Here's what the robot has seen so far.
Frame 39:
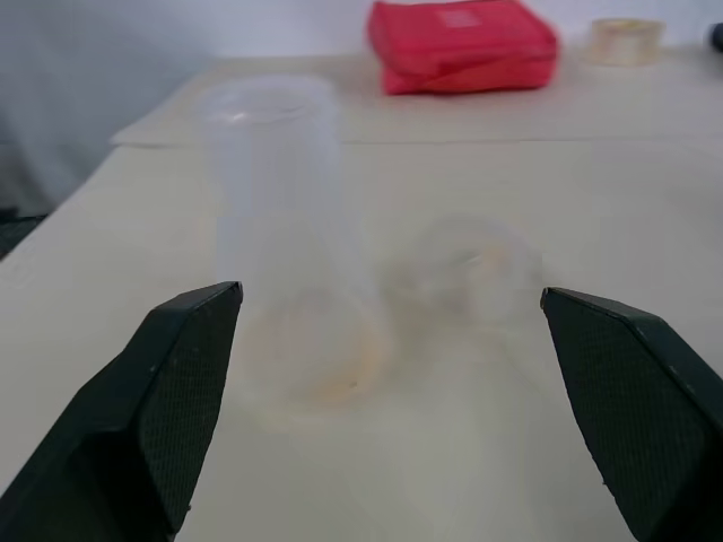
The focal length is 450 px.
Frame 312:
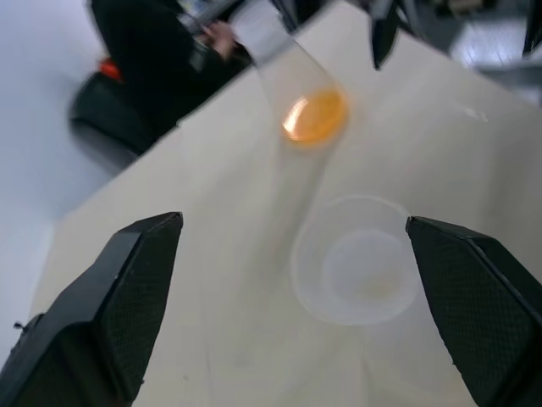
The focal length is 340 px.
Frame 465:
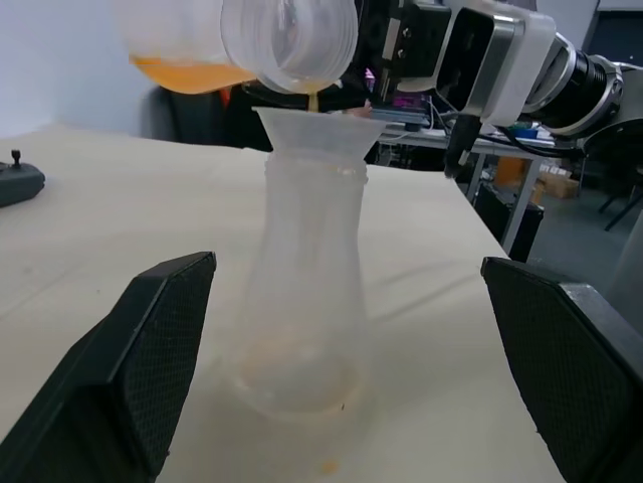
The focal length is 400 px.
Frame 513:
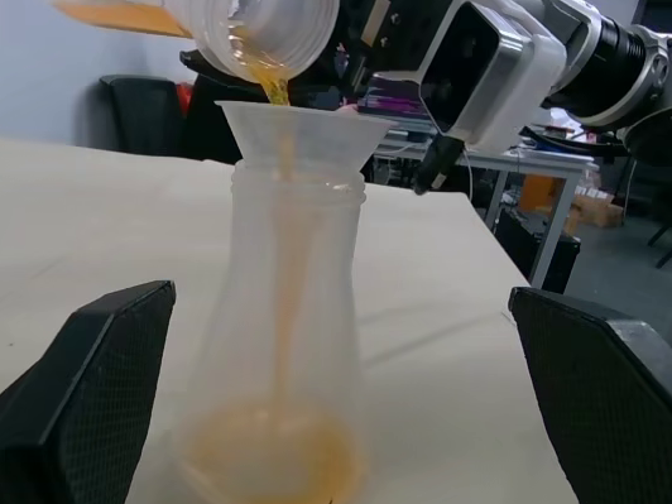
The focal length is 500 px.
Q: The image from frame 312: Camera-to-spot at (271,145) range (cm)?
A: 51.5
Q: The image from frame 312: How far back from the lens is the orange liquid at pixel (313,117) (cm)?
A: 46.4
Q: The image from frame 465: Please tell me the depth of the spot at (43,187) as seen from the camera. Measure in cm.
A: 47.8
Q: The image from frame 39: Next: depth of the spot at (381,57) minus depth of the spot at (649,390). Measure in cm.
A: 49.4
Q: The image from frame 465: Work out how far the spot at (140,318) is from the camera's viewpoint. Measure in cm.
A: 6.4
